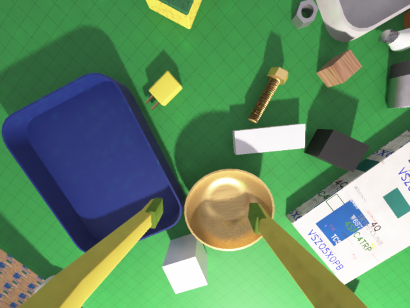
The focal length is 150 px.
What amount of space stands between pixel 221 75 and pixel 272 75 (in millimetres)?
73

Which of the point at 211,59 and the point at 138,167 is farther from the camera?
the point at 138,167

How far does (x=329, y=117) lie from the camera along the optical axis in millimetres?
245

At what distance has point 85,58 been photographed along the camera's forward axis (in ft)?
0.76

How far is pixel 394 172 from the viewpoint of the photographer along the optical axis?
0.24 meters

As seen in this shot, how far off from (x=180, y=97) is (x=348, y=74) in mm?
235

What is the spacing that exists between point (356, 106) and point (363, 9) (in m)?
0.13

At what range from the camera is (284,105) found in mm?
242

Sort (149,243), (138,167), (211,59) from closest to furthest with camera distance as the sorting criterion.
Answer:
(211,59), (138,167), (149,243)

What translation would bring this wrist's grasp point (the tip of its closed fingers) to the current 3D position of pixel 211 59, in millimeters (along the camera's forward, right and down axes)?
(86, 9, -193)

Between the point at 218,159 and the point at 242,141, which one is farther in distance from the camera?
the point at 218,159

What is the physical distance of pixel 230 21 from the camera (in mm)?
221

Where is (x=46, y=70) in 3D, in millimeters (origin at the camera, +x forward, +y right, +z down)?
(236, -244, -129)

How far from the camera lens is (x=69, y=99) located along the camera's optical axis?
0.24m

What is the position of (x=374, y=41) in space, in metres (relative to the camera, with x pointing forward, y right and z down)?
(0.223, 0.248, -0.165)

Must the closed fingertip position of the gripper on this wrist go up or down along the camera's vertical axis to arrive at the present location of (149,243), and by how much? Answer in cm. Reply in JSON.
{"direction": "down", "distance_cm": 12.0}

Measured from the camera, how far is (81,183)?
0.27 metres

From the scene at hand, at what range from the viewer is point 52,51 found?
0.756ft

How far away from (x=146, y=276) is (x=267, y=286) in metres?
0.25

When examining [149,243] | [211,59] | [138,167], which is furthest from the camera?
[149,243]

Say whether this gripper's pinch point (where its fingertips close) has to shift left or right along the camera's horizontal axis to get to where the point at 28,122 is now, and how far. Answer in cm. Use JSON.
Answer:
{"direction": "left", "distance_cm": 28.6}

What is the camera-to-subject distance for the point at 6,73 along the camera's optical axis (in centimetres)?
23.7

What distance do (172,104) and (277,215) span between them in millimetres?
268

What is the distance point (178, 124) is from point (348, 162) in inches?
10.37

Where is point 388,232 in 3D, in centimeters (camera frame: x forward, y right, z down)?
(26.0, 31.3, 13.4)

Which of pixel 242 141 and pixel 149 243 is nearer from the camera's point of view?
pixel 242 141

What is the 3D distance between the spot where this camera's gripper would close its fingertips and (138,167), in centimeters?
16.6
